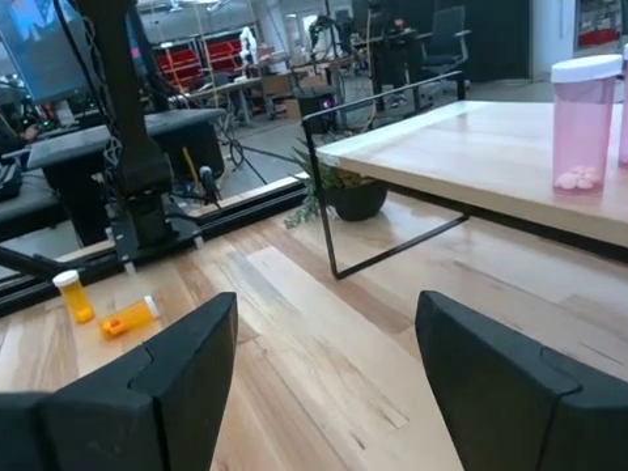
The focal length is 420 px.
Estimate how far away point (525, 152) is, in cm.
28.3
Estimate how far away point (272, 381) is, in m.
0.35
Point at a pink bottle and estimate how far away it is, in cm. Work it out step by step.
Pixel: (585, 76)
Edges: (586, 58), (586, 191)
Span in the image = 191 - 58 = 133 px
Physical span: about 6.3 cm
Distance from the camera = focal length * physical span / span in the image = 420 * 6.3 / 133 = 19.9 cm
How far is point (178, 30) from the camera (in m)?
3.68
